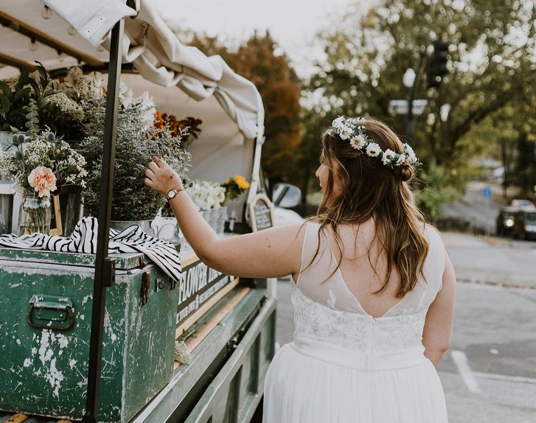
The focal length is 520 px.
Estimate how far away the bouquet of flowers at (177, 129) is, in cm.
410.9
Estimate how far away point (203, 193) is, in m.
3.631
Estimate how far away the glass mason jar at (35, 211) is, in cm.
190.1
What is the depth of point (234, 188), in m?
4.320
